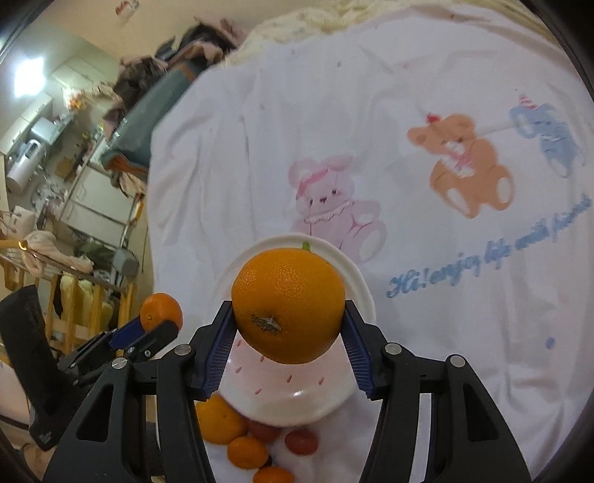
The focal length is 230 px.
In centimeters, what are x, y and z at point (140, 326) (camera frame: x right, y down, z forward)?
(-14.1, 7.6, 17.7)

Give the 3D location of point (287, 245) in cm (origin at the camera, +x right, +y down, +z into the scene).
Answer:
(0.0, -0.2, 24.7)

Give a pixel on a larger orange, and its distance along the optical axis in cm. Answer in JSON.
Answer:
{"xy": [288, 309], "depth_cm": 9.7}

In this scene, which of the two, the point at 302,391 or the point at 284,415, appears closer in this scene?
the point at 284,415

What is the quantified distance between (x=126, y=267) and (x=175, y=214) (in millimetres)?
1605

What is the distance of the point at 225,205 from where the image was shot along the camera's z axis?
330 millimetres

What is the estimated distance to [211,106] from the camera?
1.514 ft

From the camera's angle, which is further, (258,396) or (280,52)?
(280,52)

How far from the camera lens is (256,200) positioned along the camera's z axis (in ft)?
0.961

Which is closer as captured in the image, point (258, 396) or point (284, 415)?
point (284, 415)

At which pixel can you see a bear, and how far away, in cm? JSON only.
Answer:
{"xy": [464, 164], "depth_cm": 17.0}

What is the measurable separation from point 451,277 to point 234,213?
27.7 centimetres

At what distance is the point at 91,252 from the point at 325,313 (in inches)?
93.81

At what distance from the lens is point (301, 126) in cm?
31.5

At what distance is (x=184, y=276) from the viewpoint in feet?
1.035

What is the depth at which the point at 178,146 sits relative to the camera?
16.59 inches

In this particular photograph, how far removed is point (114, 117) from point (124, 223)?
1.882 meters

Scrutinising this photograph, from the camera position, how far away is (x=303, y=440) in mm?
160

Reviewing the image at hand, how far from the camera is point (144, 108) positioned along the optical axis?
0.403 meters
